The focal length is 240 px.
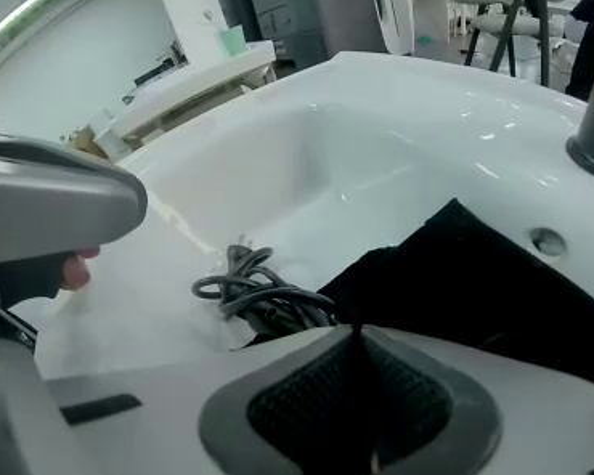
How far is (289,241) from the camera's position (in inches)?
9.94

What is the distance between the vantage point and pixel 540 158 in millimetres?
84

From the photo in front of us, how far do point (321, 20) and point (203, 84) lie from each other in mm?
550

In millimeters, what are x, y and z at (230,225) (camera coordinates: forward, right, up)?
(264, -71, 12)

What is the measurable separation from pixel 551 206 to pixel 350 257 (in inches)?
6.40

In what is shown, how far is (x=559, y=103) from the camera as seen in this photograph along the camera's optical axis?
0.090m

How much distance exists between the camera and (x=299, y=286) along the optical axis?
221mm

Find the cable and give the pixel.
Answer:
[256, 294]

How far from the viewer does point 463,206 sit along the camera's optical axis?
0.121 meters

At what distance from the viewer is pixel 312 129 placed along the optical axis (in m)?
0.231

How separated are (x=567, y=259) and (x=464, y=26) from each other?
11.563 feet

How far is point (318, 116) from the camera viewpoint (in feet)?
0.720

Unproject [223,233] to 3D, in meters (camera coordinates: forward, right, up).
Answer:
(0.265, -0.078, 0.003)

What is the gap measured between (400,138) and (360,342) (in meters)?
0.132

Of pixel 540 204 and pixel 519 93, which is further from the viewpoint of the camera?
pixel 519 93

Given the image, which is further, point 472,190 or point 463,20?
point 463,20

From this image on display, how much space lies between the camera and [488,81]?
0.132 meters

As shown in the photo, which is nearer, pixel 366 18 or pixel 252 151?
pixel 252 151

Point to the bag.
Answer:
(516, 291)
